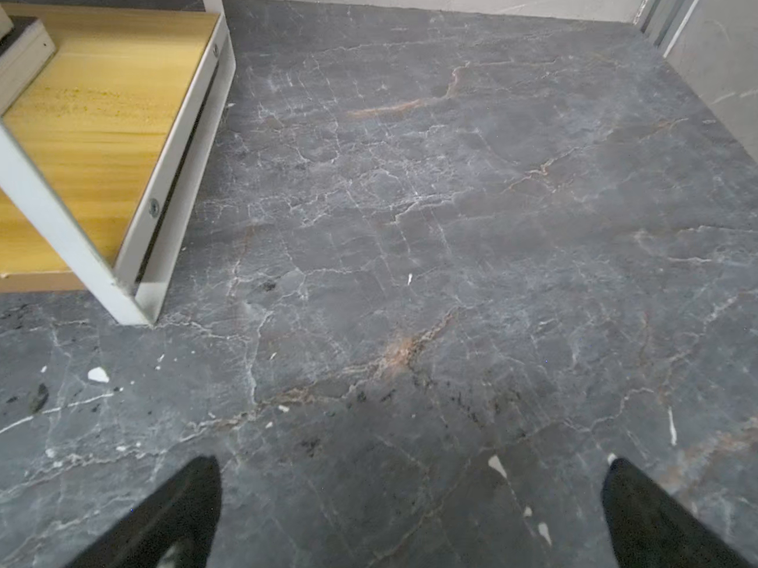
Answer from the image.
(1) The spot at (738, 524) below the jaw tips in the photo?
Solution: yes
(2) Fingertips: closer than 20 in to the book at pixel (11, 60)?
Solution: yes
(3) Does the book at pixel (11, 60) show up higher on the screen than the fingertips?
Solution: yes
